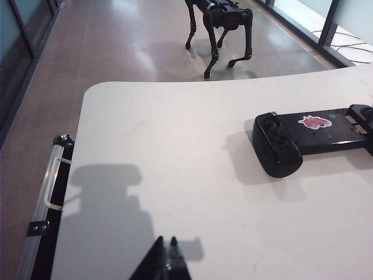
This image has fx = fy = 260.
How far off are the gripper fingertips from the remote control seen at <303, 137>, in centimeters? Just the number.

35.0

